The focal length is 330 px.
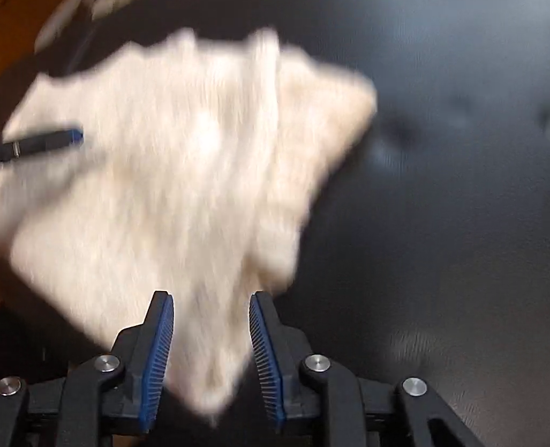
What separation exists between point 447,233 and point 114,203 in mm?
239

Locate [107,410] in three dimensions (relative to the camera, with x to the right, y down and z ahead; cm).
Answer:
(-3.8, 4.6, 6.3)

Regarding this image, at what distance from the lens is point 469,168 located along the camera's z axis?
18.4 cm

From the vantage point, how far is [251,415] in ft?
0.58

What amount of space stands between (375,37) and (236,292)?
0.23 metres

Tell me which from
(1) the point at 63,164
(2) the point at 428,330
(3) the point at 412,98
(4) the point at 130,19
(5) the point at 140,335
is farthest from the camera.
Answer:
(4) the point at 130,19

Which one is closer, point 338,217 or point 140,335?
point 140,335

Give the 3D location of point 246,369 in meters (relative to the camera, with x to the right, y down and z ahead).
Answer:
(-0.015, 0.089, 0.186)

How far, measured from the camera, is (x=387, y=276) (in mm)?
181

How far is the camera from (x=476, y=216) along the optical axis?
0.17 meters

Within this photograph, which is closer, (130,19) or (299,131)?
(299,131)

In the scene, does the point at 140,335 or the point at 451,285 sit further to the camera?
the point at 451,285

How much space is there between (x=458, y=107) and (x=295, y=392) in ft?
0.70

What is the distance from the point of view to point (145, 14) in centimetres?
40.7

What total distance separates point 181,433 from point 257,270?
4.96 inches

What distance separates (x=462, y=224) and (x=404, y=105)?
0.305 ft

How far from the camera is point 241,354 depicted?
0.18m

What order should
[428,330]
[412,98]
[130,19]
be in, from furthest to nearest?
[130,19] → [412,98] → [428,330]

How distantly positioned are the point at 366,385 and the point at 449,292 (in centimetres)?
11.1

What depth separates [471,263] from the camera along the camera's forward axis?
0.544 feet

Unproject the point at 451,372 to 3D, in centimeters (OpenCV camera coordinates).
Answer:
(10.1, 8.0, 14.9)

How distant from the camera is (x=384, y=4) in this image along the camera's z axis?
0.828 feet

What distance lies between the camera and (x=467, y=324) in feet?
0.51
